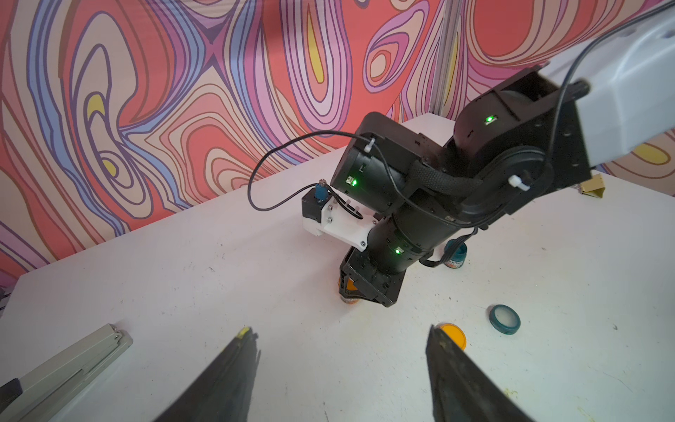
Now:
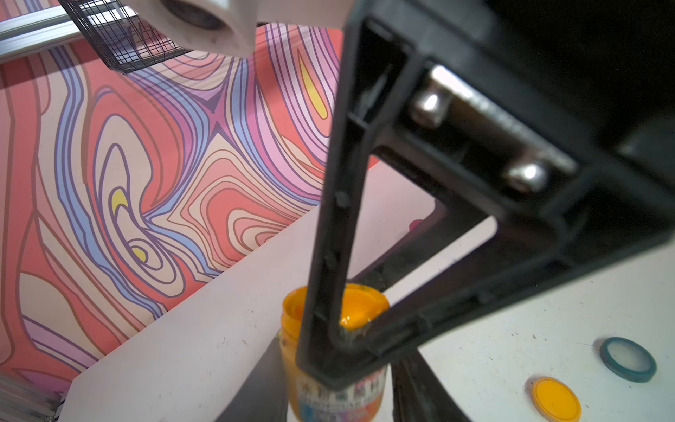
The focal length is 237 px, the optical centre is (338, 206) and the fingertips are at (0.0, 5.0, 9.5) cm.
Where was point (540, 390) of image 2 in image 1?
[446, 330]
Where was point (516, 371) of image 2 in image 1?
[431, 318]
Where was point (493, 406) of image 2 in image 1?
[408, 338]
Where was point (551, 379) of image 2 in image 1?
[453, 325]
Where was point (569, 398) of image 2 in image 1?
[462, 338]
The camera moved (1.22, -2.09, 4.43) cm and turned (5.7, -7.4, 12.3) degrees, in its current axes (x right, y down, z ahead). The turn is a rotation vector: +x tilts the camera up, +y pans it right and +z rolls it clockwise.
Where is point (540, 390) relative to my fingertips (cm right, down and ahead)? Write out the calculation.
Same point in image 1: (446, 330)
Lens distortion: small
Corrected for the turn = (446, 330) rotated by (-5.7, 7.4, -12.3) degrees = (524, 340)
Parallax in y = 340 - 390 = -50 px
Pixels from centre = 340 - 206 = 134 px
Depth = (focal length * move down - pixels from centre * move ahead) / parallax = (237 * (-2.09) - 134 * 4.43) / (-50) = (-495.33 - 593.62) / (-50) = -1088.95 / (-50) = 21.8 cm
Right of the camera: about 18.6 cm
Down from the camera: about 15.9 cm
From the fingertips = (right, down, depth) - fingertips = (18.6, 15.9, 21.8) - (0.0, 5.0, 9.5) = (18.6, 10.9, 12.3) cm
Would the fingertips close on that exact spot? no
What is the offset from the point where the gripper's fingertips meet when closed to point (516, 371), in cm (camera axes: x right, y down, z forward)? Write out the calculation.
Same point in image 1: (431, 318)
Lens distortion: small
Corrected for the turn = (431, 318) rotated by (-5.7, 7.4, -12.3) degrees = (502, 328)
Parallax in y = 328 - 371 = -43 px
Pixels from centre = 328 - 206 = 122 px
Depth = (focal length * move down - pixels from centre * move ahead) / parallax = (237 * (-2.09) - 122 * 4.43) / (-43) = (-495.33 - 540.46) / (-43) = -1035.79 / (-43) = 24.1 cm
Right of the camera: about 18.1 cm
Down from the camera: about 15.7 cm
From the fingertips = (right, down, depth) - fingertips = (18.1, 15.7, 24.1) - (0.0, 5.0, 9.5) = (18.1, 10.7, 14.6) cm
Would the fingertips close on that exact spot? no
